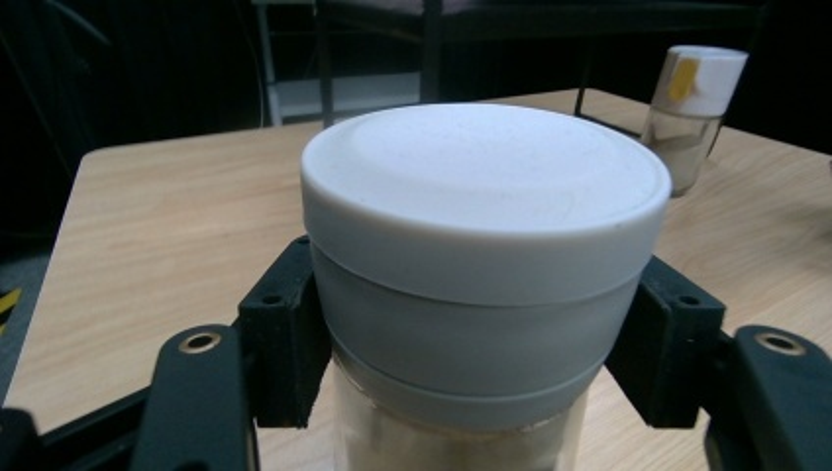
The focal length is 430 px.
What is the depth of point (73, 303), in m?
0.22
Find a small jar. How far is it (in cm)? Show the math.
Position in the image: (703, 69)
Edge pixels: (653, 102), (718, 127)
Apparent size = sqrt((718 - 653)**2 + (127 - 102)**2) = 70 px
Physical size ~ 5.3 cm
Depth = focal length * physical size / apparent size = 430 * 5.3 / 70 = 32.6 cm
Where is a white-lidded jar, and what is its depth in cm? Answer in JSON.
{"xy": [483, 207], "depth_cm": 5.6}
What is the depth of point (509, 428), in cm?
6.8
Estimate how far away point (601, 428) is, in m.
0.17
